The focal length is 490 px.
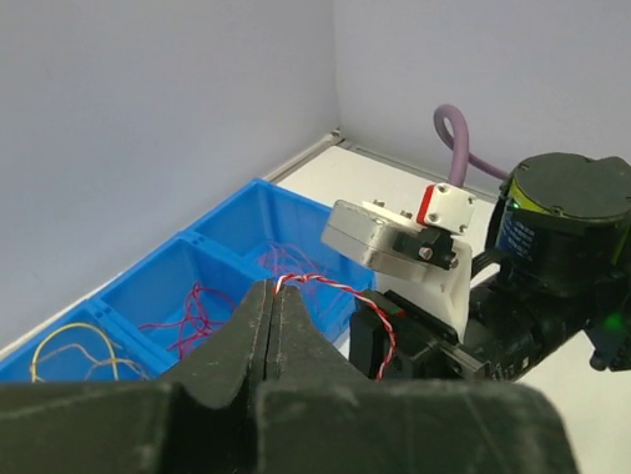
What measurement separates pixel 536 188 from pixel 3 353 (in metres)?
0.727

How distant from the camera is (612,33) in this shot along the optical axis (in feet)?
2.129

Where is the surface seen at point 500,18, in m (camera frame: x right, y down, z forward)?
(0.274, -0.324, 0.731)

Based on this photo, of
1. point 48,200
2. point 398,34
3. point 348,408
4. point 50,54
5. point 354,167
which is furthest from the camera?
point 354,167

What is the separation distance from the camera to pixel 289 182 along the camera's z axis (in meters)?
0.932

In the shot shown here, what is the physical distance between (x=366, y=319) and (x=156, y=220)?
0.624 m

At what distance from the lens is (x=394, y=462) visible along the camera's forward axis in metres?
0.031

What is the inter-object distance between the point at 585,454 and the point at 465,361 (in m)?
0.393

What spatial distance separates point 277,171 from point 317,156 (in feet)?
0.293

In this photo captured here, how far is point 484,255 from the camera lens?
0.275 metres

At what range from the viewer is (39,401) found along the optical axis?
0.033m

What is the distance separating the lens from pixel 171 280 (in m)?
0.666

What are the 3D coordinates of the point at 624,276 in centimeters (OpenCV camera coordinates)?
(16.5, 2.1, 26.6)

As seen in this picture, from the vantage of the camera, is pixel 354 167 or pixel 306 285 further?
pixel 354 167

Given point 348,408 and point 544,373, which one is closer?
point 348,408

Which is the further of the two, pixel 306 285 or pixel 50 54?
pixel 306 285

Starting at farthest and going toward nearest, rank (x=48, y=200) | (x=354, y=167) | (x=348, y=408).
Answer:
(x=354, y=167) > (x=48, y=200) > (x=348, y=408)

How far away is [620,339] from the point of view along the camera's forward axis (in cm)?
27.9

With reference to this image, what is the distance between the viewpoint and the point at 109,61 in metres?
0.631

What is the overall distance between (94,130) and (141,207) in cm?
15.5

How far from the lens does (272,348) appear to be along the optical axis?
0.093m

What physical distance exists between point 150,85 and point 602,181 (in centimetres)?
61.6

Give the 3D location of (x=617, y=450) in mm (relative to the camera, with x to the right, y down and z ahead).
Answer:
(314, 223, 515)
